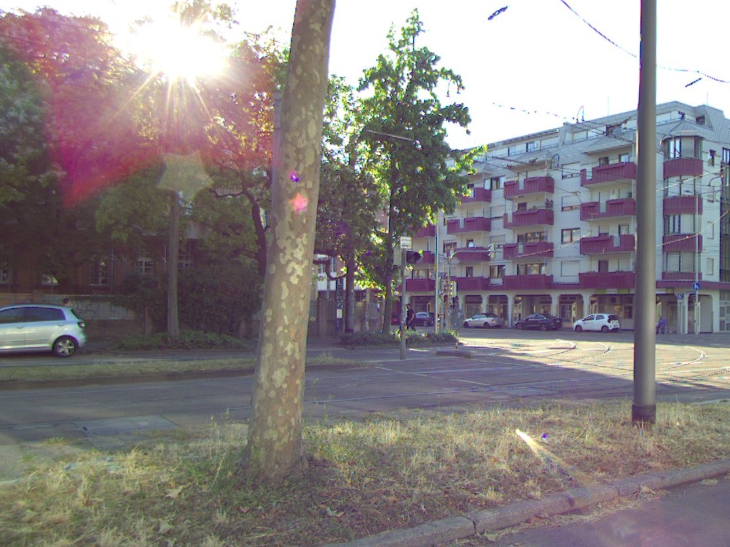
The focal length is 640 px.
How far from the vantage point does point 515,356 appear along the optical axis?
1876cm

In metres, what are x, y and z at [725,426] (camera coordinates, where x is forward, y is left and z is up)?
(6.60, -3.87, -1.58)

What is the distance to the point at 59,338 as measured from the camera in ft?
67.0

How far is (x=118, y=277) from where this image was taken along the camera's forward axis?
143ft

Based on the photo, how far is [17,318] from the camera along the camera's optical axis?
1981cm

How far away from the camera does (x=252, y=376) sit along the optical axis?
4573mm

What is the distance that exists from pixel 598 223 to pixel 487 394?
4596 centimetres

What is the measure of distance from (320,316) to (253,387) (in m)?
26.6

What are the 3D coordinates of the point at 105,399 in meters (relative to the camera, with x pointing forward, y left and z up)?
(10.59, 4.13, -1.94)

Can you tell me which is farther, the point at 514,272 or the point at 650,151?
the point at 514,272

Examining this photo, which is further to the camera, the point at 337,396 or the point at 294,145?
the point at 337,396

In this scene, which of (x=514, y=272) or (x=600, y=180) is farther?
(x=514, y=272)

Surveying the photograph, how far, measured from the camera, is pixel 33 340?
1995cm

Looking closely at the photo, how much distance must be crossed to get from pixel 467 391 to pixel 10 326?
14.8 metres

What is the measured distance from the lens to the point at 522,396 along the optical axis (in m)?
9.75

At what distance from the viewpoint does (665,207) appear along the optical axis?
4772 cm

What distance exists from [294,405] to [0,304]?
1385 cm

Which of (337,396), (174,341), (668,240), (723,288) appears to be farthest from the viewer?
(723,288)

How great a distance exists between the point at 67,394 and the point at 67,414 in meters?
2.20

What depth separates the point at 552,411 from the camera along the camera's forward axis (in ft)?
25.2

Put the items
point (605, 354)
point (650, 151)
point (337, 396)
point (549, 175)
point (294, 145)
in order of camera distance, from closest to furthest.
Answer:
1. point (294, 145)
2. point (650, 151)
3. point (337, 396)
4. point (605, 354)
5. point (549, 175)

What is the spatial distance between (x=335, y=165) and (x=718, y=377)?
17.1m

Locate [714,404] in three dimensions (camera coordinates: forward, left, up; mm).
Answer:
(8266, -4695, -1688)
